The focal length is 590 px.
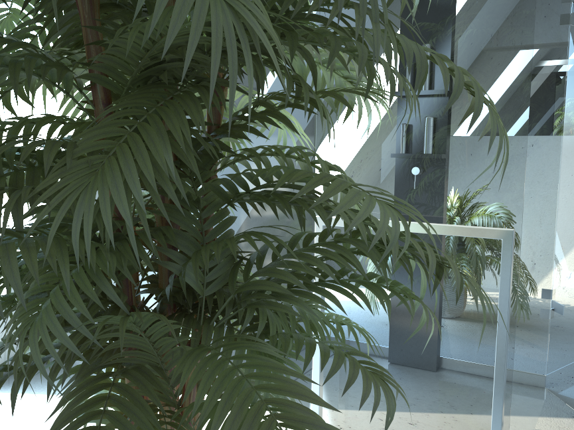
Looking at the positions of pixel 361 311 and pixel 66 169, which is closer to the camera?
pixel 66 169

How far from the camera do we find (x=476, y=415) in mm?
1899

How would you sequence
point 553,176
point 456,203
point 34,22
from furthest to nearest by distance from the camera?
point 553,176, point 456,203, point 34,22

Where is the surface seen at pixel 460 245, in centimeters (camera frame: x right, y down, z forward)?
(55, 10, 188)

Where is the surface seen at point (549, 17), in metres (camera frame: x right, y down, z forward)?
(1.15, -0.86, 2.61)

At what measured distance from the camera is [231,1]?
1.73 feet

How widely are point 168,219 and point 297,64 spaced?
1.86ft

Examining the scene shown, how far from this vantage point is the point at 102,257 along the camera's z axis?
75cm

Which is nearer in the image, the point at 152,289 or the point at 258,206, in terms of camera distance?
the point at 152,289

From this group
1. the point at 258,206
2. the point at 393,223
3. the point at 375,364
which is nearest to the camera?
the point at 393,223

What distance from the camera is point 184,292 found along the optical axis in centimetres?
80

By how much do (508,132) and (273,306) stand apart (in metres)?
1.23

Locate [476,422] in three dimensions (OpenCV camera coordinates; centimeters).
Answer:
(61, 67, 190)

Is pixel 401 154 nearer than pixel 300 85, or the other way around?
pixel 300 85

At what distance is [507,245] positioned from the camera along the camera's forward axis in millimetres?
1685

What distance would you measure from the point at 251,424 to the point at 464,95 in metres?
1.48

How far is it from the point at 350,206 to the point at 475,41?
1.41m

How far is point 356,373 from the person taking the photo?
76 cm

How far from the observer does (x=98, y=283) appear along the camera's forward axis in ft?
2.41

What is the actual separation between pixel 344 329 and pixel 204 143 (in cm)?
145

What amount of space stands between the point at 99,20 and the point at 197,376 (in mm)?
460

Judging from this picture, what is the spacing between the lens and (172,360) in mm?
853

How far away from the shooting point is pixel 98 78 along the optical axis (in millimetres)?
762
